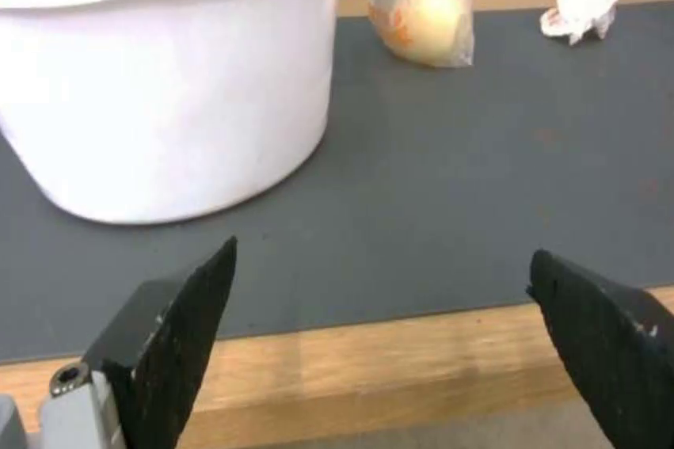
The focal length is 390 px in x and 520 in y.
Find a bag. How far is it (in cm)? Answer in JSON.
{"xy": [420, 14], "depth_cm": 31.5}
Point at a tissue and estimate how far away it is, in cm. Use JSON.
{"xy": [587, 1], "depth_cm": 36.9}
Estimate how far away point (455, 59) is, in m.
0.344
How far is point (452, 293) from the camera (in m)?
0.171
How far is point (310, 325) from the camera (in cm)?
16.1
